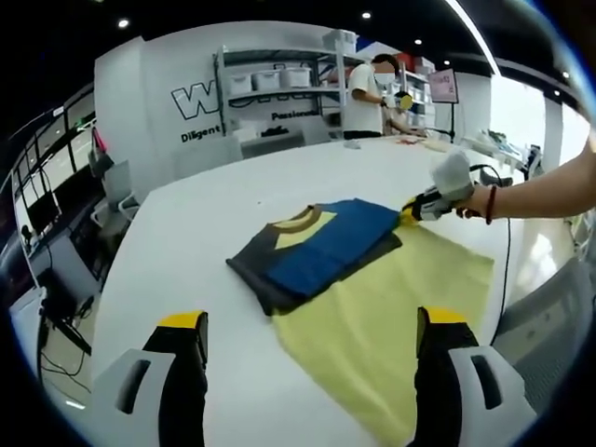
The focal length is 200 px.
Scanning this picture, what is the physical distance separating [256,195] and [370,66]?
1.52 meters

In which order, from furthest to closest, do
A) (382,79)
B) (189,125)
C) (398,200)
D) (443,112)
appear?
(443,112)
(189,125)
(382,79)
(398,200)

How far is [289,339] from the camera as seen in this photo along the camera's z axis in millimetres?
217

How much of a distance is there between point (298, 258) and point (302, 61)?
3218mm

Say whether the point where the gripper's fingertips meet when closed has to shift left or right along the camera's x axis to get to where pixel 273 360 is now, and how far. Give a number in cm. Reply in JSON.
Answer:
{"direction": "left", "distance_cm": 3.2}

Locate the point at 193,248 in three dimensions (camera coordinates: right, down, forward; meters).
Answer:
(-0.244, 0.055, 0.392)

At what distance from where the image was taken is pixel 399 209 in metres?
0.46

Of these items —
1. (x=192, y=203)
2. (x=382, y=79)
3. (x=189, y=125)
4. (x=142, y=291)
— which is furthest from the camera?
(x=189, y=125)

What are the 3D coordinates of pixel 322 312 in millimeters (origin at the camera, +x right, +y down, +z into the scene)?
(27, 120, 247)

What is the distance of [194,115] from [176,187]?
1876 millimetres

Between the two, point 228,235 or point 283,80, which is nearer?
point 228,235

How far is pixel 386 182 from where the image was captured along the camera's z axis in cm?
60.2

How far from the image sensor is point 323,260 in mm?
325

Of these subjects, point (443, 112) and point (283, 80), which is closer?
point (283, 80)

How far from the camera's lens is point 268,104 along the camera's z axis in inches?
95.70

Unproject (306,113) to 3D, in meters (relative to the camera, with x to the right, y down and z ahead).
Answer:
(0.068, -1.732, 2.763)

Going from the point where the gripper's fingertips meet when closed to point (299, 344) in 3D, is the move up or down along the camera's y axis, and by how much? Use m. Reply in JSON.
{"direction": "down", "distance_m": 0.097}

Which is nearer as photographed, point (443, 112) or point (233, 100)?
point (233, 100)

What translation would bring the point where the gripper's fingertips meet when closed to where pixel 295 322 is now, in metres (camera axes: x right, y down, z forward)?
(-0.006, 0.080, 0.113)

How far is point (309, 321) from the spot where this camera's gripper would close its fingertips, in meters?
0.14

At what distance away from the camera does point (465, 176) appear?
0.723 feet

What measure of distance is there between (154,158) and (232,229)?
2.41m

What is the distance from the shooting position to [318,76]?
98.95 inches

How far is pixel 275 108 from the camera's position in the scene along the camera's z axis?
2499 millimetres

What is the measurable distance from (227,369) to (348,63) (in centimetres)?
362.0

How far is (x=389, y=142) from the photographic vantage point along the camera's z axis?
1206mm

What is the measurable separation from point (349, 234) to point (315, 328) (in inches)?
8.12
